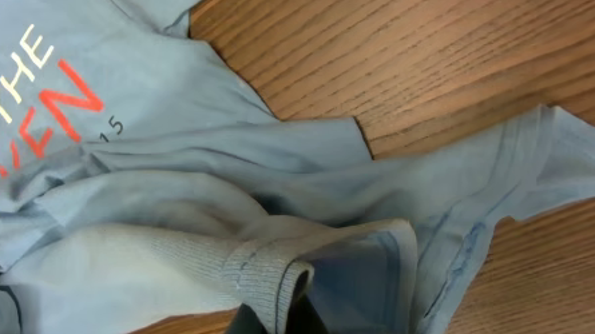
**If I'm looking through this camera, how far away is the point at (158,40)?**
Close to 12.1 inches.

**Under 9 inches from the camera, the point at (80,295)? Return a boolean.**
false

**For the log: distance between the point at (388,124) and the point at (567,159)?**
I get 3.7 inches.

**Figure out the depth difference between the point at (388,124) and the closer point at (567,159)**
I'd say 1.5 inches.

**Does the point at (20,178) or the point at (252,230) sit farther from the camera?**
The point at (20,178).

